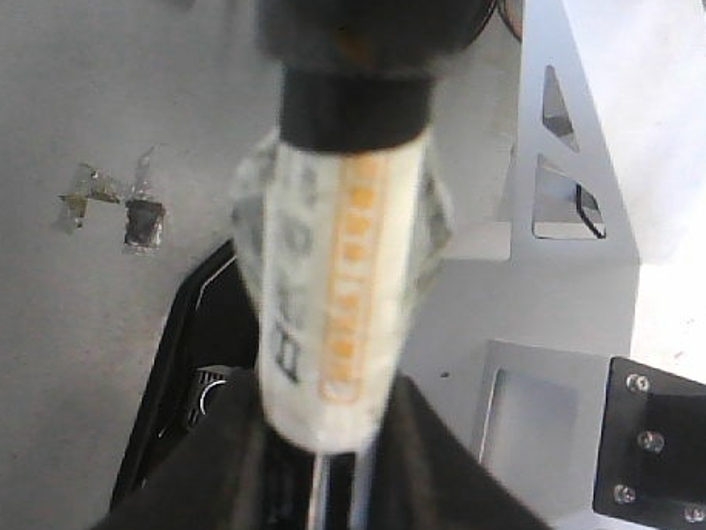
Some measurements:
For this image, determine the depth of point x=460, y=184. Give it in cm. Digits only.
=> 127.4
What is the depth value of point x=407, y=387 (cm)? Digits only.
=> 11.0
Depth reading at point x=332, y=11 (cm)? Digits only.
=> 6.6
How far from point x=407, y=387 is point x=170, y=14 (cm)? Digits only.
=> 113.7
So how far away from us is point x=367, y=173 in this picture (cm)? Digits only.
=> 7.6
